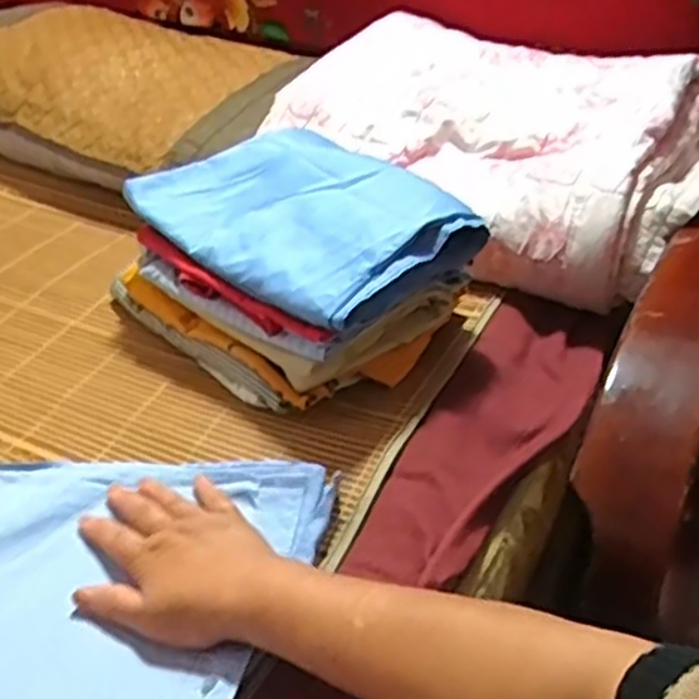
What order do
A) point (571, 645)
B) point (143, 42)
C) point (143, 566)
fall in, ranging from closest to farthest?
point (571, 645) < point (143, 566) < point (143, 42)

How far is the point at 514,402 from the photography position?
2.250ft

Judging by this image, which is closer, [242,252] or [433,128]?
[242,252]

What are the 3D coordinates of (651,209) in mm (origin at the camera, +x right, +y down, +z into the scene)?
(269, -125, 740)

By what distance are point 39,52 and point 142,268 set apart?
499 millimetres

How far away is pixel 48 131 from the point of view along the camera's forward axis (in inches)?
38.73

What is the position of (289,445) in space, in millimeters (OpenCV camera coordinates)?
(-46, 75, 652)

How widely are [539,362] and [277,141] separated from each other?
32.1 cm

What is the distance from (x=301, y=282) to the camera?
64.6 cm

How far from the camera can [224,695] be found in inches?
19.16

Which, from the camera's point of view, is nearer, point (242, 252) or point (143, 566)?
point (143, 566)

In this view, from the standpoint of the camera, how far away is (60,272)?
889 mm

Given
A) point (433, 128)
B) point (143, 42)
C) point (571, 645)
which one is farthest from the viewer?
point (143, 42)

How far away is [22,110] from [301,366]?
0.58 m

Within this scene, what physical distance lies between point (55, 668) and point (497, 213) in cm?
52.1

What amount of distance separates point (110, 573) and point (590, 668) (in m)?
0.34

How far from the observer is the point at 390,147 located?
2.779 ft

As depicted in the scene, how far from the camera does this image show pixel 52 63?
3.426 feet

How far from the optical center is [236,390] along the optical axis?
70.3 centimetres

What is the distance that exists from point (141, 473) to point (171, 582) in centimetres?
15.2

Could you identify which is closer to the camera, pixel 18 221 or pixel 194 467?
pixel 194 467

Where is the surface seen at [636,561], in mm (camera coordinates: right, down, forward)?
(183, 135, 525)

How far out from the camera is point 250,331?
673 millimetres
